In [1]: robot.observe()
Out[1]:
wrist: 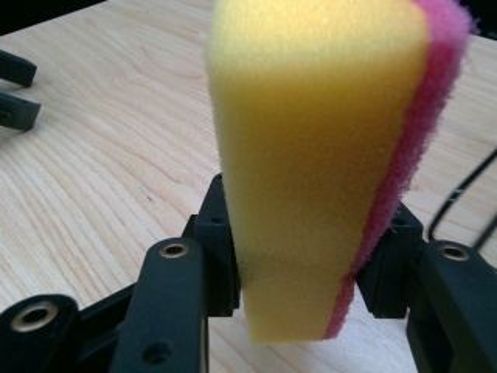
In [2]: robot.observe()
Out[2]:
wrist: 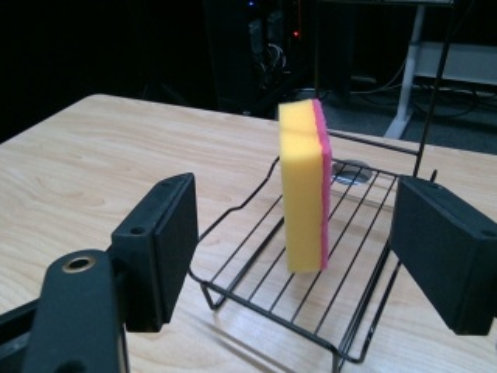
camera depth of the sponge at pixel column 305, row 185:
20 cm
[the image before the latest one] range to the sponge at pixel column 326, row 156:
5 cm
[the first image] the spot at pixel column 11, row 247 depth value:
20 cm
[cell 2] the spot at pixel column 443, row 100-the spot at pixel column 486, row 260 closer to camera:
The spot at pixel column 486, row 260
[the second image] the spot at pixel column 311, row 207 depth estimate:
21 cm
